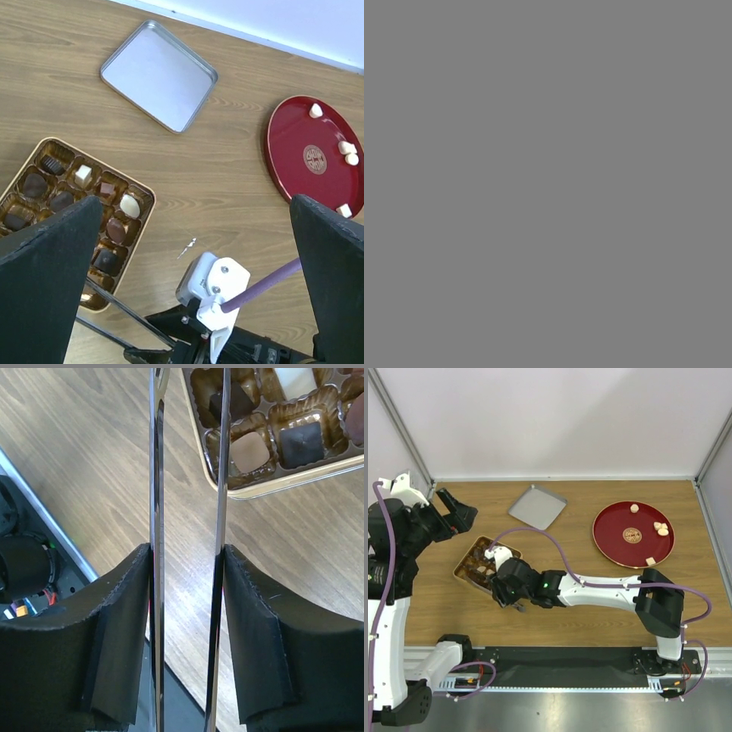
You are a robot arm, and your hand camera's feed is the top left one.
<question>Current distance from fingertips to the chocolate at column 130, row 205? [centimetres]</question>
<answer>About 36.7cm.</answer>
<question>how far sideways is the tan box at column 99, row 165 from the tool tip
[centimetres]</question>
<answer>13.8cm to the left, more or less.</answer>
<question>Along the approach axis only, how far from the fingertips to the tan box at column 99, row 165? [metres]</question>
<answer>Something like 0.218m.</answer>
